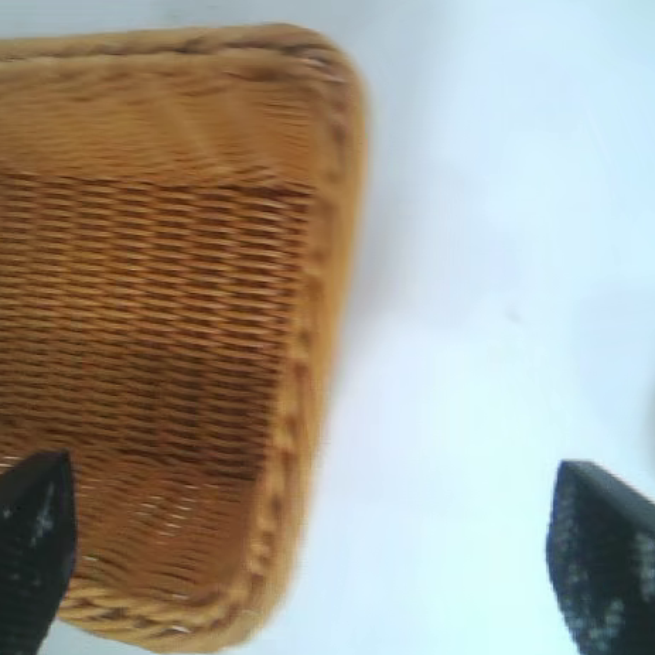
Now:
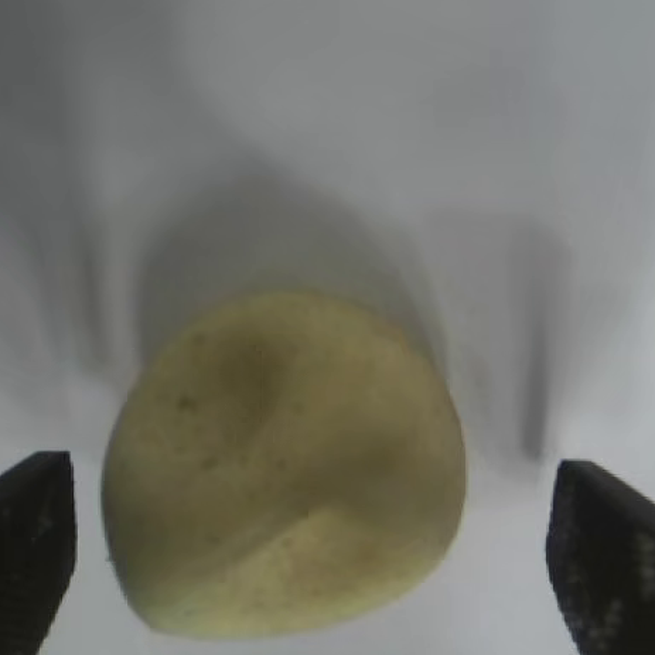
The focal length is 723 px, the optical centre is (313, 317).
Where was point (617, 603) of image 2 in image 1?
on the gripper
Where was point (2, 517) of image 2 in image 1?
on the gripper
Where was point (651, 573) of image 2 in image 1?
on the gripper
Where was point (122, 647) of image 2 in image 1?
hidden
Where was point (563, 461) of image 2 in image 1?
on the gripper
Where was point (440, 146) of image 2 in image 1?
out of view
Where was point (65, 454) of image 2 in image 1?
on the gripper
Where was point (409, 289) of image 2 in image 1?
out of view
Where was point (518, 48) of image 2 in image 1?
out of view
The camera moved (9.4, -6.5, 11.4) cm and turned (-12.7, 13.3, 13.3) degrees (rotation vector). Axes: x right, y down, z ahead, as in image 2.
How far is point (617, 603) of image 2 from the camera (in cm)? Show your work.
Same point in image 1: it moves with the camera, so can't triangulate
Depth ~ 9.9 cm
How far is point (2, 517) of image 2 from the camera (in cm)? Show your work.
Same point in image 1: it moves with the camera, so can't triangulate
Depth ~ 9.5 cm
